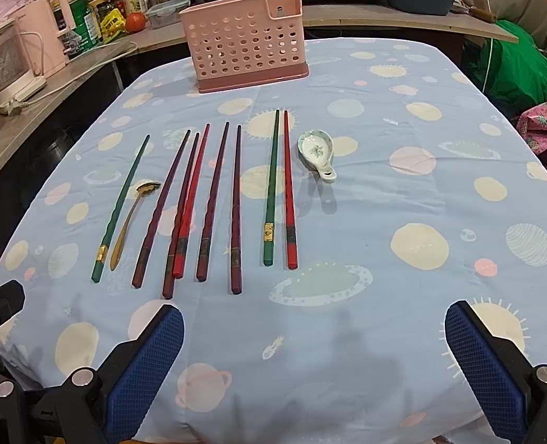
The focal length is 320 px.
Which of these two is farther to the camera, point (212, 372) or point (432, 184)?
point (432, 184)

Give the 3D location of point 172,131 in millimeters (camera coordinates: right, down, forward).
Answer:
(-145, -126, 432)

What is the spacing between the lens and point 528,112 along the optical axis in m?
0.712

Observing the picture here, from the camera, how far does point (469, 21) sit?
0.666 metres

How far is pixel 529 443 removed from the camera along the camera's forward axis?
0.122 ft

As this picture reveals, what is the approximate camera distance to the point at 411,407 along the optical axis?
0.167m

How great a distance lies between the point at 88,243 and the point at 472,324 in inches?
13.58

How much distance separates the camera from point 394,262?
0.236m

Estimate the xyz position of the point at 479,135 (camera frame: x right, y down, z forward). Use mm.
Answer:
(246, -106, 326)

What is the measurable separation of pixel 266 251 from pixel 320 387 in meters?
0.116

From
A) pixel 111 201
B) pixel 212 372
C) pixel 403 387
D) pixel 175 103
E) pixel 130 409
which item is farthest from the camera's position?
pixel 175 103

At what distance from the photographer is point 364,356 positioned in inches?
7.54

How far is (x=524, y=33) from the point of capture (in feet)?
2.549

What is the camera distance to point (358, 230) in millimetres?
262

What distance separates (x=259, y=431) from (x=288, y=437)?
0.062ft

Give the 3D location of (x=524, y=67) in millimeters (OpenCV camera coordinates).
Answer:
(756, -484, 691)

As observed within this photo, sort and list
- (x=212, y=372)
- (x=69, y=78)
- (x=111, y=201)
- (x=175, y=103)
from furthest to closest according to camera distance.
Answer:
(x=69, y=78)
(x=175, y=103)
(x=111, y=201)
(x=212, y=372)

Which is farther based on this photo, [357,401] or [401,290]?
[401,290]

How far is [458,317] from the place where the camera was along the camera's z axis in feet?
0.300

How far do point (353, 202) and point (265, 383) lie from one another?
172mm

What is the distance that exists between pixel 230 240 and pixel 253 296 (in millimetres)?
62

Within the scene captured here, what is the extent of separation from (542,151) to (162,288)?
1.060 metres
